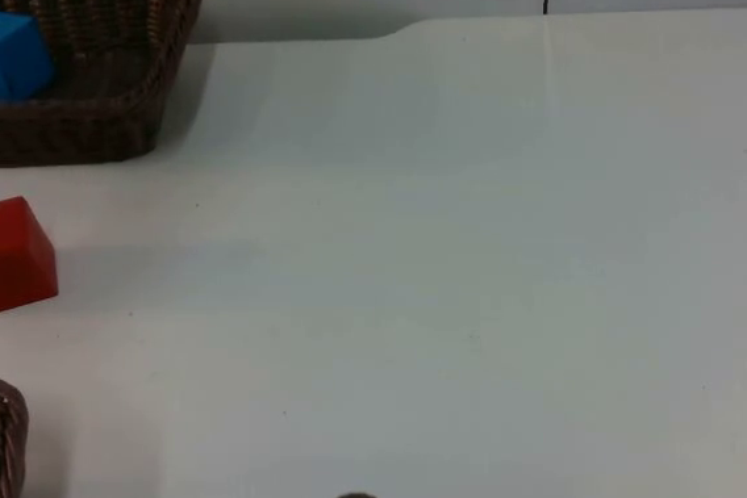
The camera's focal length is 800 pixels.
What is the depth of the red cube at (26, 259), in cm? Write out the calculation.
Actual span ≈ 6.5 cm
Edge pixels: (26, 203), (26, 302)
Apparent span = 302 - 203 = 99 px
Depth = focal length · actual span / apparent span = 800 · 6.5 / 99 = 52.5 cm
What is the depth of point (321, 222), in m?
0.568
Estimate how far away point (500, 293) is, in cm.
51.7
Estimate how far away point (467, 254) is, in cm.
54.1
